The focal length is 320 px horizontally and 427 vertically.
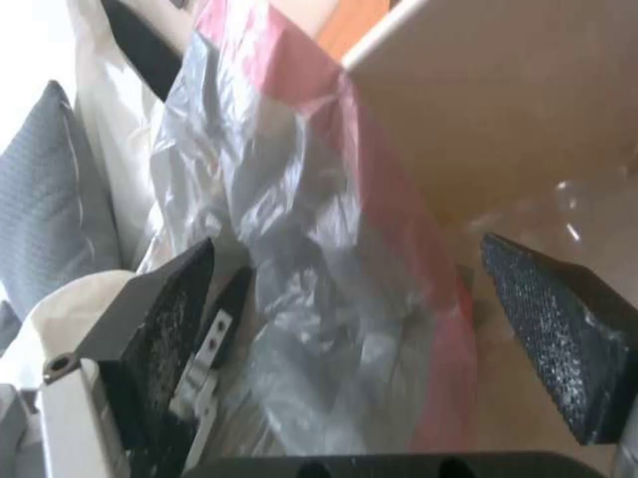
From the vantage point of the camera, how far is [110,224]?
2.185 ft

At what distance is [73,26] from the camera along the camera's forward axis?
631mm

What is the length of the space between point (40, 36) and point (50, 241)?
1.085 ft

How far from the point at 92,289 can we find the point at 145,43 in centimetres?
51.1

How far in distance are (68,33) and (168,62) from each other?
18.7cm

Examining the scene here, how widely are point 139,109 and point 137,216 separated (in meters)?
0.173

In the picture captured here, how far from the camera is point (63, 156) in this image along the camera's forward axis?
607mm

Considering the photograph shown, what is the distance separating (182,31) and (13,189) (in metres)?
0.406

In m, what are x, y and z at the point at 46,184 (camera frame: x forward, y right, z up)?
(0.595, -0.510, 0.075)

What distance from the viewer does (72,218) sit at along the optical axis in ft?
1.944

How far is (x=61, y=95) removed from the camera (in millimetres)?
624

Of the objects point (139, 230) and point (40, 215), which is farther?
point (139, 230)

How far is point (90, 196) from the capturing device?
632 mm

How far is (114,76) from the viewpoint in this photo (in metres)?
0.680

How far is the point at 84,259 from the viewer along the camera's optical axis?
0.589m

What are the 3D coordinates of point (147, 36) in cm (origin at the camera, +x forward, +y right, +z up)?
(73.3, -39.4, 34.6)

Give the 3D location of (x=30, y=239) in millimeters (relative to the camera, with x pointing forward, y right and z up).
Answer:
(589, -535, -3)

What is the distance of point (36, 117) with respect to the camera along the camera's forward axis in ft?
1.998

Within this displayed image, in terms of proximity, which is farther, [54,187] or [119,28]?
[119,28]

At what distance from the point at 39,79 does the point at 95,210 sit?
0.849ft
